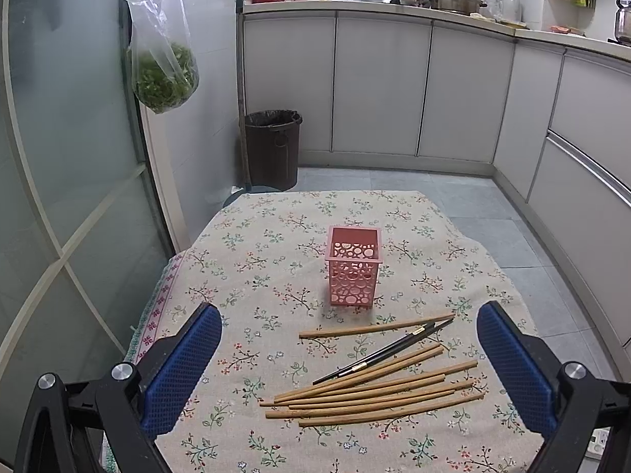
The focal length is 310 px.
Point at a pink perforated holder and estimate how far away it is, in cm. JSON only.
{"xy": [353, 267], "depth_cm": 43.1}
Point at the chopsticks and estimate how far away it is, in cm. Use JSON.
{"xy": [376, 389], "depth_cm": 35.3}
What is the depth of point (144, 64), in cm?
31.8
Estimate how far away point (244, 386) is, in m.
0.344
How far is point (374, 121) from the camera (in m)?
1.372
